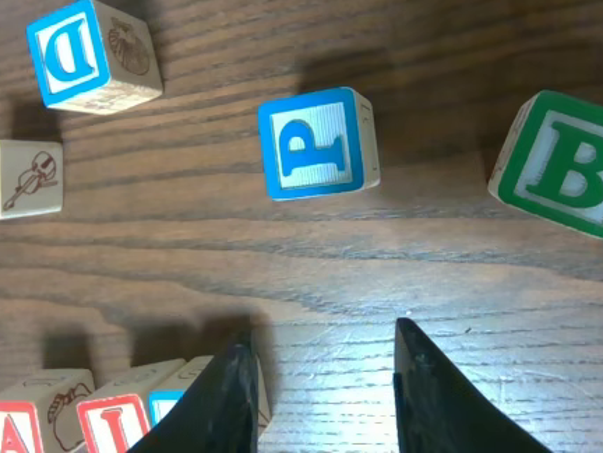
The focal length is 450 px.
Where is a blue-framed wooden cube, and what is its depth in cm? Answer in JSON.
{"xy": [91, 48], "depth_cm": 15.0}
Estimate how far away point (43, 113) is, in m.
0.20
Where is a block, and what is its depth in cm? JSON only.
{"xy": [578, 153], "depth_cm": 11.1}
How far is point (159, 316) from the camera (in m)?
0.19
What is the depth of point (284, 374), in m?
0.17
